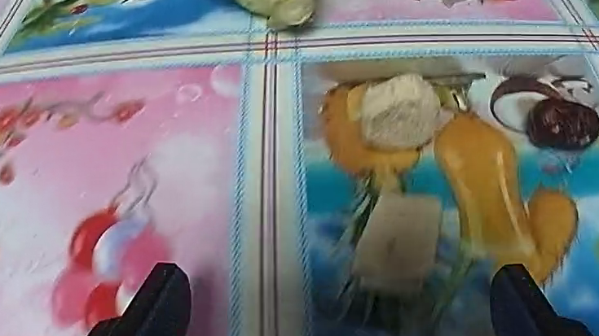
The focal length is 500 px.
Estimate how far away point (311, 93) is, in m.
0.175
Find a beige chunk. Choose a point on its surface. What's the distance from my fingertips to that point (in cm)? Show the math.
Where the fingertips would meet: pixel (339, 269), depth ~ 13.1 cm
Beige chunk: pixel (394, 260), depth ~ 13.4 cm
Ahead = object depth - fingertip depth = 13.4 - 13.1 = 0.3 cm
Right of the fingertips ~ 1.5 cm
Down from the fingertips ~ -0.1 cm
Total distance = sqrt(ahead**2 + right**2 + down**2) = sqrt(0.3**2 + 1.5**2 + (-0.1)**2) = 1.5 cm
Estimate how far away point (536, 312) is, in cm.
9.0
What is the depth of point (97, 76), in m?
0.180
